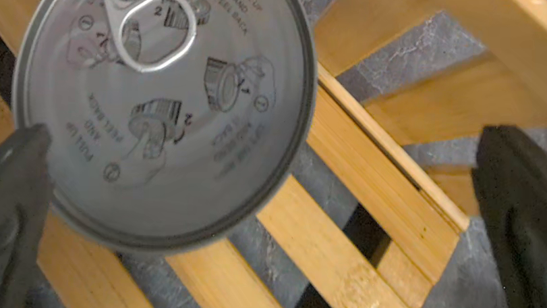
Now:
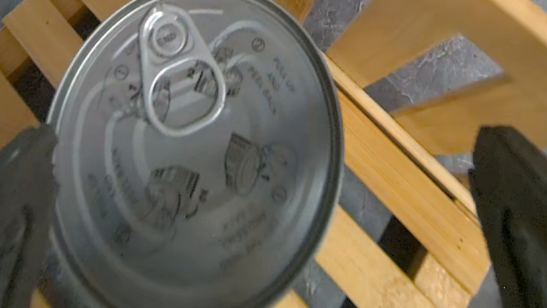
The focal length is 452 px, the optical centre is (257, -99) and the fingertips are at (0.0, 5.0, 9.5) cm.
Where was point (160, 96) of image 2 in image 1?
[130, 37]
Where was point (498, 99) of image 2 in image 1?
[472, 80]
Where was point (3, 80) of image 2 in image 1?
out of view
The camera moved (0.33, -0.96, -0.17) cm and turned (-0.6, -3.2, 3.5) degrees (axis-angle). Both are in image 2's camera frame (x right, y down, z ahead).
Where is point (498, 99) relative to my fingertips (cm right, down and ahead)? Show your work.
In image 1: (472, 80)
Lens distortion: small
Corrected for the turn = (472, 80) rotated by (0.6, 3.2, -3.5) degrees = (514, 65)
Disparity in y = 65 − 99 = -34 px
Pixels from centre = 65 − (-99) = 164 px
Depth = (focal length × move down − pixels from centre × move ahead) / disparity = (452 × (-0.96) − 164 × (-0.17)) / (-34) = (-433.92 − (-27.88)) / (-34) = -406.04 / (-34) = 11.9 cm
Right of the camera ≈ 6.3 cm
Down from the camera ≈ 4.9 cm
From the fingertips = (right, down, depth) − fingertips = (6.3, 4.9, 11.9) − (0.0, 5.0, 9.5) = (6.3, -0.1, 2.4) cm
Would the fingertips close on that exact spot? no
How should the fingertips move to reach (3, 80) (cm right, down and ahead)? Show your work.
In image 1: out of view, so can't triangulate
Estimated depth ≈ 19.4 cm
Right of the camera ≈ -10.9 cm
Down from the camera ≈ 7.2 cm
From the fingertips = (right, down, depth) − fingertips = (-10.9, 7.2, 19.4) − (0.0, 5.0, 9.5) = (-10.9, 2.2, 9.9) cm
Would the fingertips close on that exact spot? no
